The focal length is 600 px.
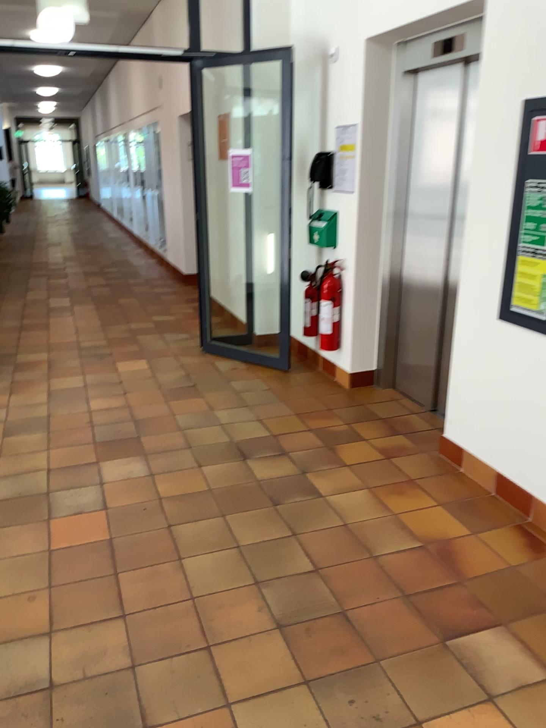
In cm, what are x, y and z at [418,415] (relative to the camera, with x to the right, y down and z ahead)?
(95, 38, 391)

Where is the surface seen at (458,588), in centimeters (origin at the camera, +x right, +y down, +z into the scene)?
(71, 89, 231)

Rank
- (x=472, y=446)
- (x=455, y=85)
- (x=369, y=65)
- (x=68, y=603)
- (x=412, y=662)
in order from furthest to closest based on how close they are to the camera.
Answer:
(x=369, y=65), (x=455, y=85), (x=472, y=446), (x=68, y=603), (x=412, y=662)

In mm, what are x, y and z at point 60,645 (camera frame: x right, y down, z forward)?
(-711, 970, 2025)

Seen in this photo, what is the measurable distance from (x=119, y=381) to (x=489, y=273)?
2.67m

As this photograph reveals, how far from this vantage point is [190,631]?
2088 millimetres

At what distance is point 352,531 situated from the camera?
2.66 metres

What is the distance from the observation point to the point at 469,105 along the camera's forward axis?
3424 millimetres

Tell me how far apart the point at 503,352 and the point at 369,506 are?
38.0 inches

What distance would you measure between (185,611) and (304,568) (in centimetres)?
51

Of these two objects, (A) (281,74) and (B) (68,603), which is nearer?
(B) (68,603)

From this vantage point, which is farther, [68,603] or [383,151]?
[383,151]

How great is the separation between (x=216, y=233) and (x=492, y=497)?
3003 millimetres

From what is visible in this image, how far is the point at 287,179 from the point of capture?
4.29m

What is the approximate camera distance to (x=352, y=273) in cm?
416

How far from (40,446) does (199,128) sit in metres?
2.77

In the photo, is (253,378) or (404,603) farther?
(253,378)

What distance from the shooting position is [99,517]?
274 cm

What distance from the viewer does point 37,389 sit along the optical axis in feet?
13.9

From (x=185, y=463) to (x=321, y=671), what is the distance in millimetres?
1518

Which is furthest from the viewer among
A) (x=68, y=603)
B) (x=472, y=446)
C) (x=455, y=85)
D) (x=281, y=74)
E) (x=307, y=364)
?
(x=307, y=364)

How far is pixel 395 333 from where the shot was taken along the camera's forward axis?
4254 millimetres

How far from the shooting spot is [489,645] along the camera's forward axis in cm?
203
